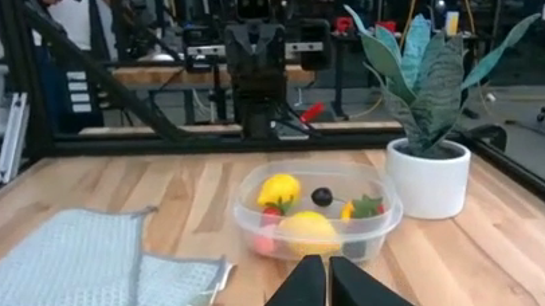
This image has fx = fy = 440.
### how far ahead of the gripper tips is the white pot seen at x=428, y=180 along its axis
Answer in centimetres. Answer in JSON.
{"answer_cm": 37.0}

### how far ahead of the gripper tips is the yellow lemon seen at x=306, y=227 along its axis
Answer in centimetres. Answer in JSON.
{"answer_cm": 27.0}

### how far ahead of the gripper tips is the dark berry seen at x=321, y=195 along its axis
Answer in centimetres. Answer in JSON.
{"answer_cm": 39.2}

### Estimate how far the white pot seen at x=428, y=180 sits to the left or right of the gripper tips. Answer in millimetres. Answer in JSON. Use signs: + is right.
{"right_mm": 138}

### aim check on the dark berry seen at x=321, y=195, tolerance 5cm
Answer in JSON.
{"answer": false}

